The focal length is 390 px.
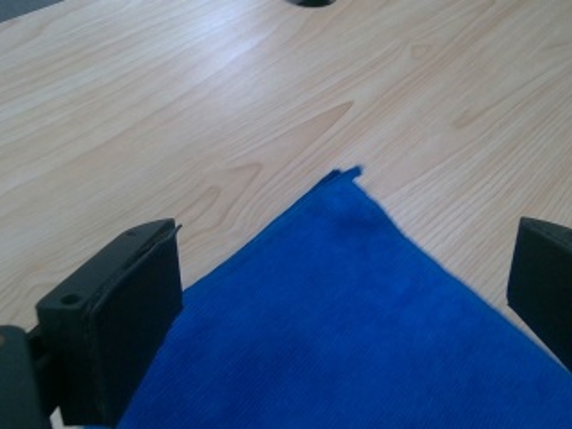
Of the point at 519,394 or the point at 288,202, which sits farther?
the point at 288,202

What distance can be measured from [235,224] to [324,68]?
0.406ft

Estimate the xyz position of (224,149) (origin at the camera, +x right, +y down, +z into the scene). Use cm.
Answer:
(-3.3, -3.5, 20.9)

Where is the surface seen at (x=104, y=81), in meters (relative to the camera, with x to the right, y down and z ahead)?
(-0.105, -0.078, 0.229)

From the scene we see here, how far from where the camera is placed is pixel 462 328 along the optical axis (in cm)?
16.2

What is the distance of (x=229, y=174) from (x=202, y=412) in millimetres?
109

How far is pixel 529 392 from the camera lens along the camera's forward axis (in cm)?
15.0

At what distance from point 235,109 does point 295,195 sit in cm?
6.7

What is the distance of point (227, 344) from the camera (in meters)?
0.156

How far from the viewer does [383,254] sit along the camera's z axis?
179 millimetres

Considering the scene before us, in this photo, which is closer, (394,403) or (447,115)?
(394,403)

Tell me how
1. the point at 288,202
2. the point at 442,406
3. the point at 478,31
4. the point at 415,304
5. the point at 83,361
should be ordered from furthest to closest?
the point at 478,31, the point at 288,202, the point at 415,304, the point at 442,406, the point at 83,361

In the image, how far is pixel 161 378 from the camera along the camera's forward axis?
0.149 metres

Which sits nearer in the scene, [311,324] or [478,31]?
[311,324]

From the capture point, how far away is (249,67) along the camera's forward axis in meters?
0.242

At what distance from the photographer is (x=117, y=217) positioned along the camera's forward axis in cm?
18.5

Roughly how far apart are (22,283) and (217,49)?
0.562 feet

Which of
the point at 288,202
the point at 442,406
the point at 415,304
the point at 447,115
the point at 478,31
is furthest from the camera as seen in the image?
the point at 478,31

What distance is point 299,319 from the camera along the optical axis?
0.532 feet

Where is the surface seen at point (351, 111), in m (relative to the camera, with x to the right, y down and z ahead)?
(0.039, -0.061, 0.227)

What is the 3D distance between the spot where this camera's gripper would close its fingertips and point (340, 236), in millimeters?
70

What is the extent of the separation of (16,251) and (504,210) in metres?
0.235

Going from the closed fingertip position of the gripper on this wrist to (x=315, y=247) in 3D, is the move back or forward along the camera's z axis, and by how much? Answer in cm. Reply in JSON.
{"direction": "forward", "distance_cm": 6.6}

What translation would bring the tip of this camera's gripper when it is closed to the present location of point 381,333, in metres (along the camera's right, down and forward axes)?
(0.025, 0.042, 0.047)

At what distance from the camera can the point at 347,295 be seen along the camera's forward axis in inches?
6.62

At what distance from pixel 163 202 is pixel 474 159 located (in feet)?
0.555

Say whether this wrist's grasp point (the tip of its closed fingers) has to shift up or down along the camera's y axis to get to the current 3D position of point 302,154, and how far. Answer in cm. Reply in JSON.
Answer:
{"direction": "up", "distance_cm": 4.0}
